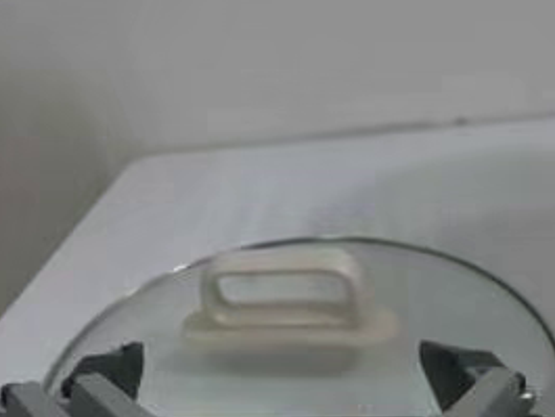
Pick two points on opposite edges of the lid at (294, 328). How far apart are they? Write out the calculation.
True span ≈ 28.1 cm
Opposite edges: (83, 333), (546, 324)
Span in the image = √((546 - 83)² + (333 - 324)²) = 463 px
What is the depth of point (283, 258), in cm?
35.4
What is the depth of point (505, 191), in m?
0.545
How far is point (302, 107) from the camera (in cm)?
72.2
